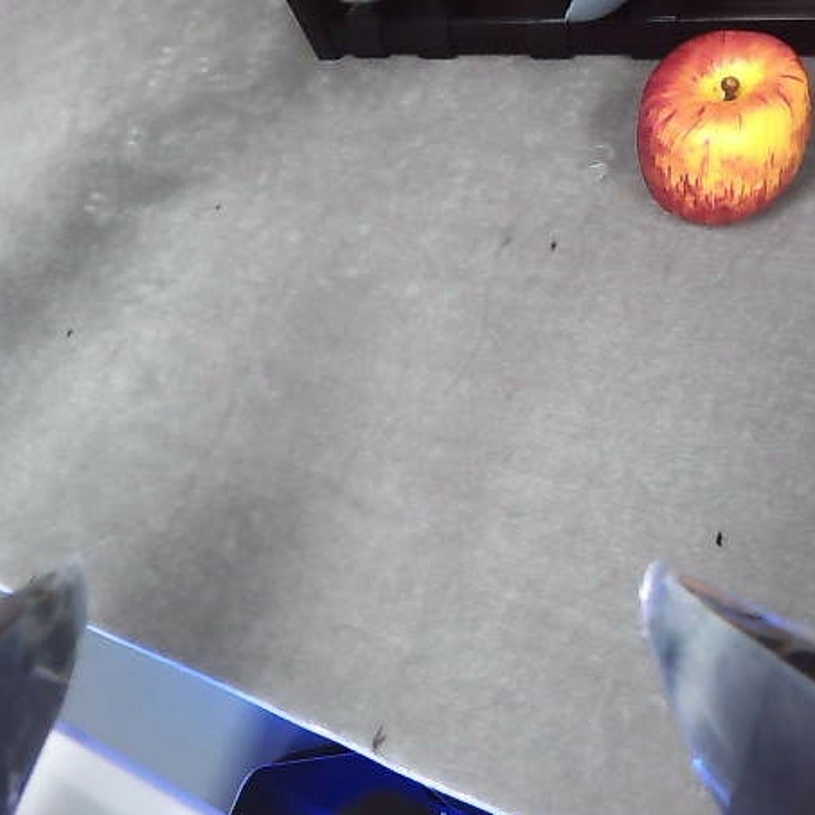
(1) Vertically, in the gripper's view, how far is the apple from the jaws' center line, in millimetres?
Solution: 71 millimetres up
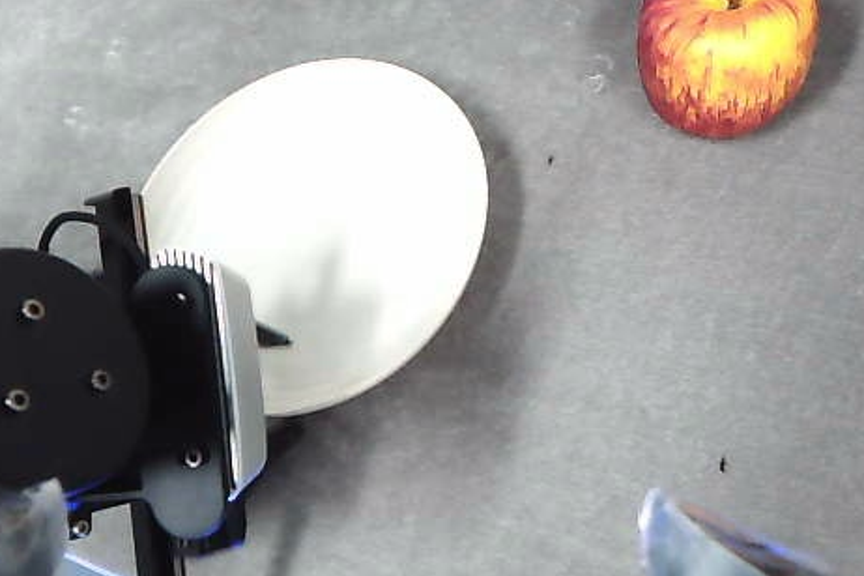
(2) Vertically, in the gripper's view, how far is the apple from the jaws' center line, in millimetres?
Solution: 76 millimetres up
